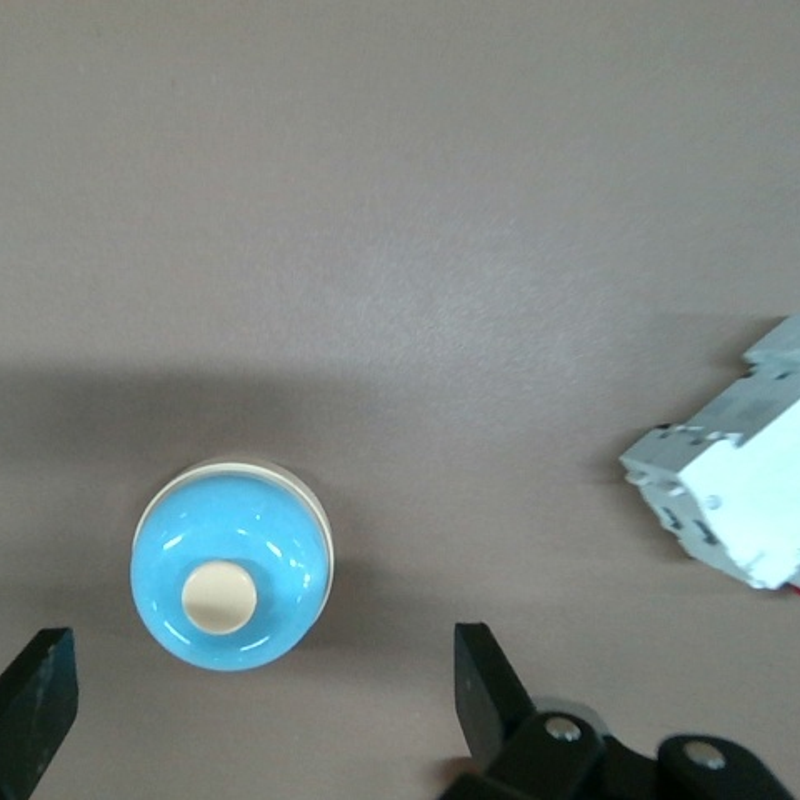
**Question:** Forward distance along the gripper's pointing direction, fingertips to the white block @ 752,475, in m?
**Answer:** 0.014 m

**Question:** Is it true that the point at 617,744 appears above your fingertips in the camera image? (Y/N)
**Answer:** N

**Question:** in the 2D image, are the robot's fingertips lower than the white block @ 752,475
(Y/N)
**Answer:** Y

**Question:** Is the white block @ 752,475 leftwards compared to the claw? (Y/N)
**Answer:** N

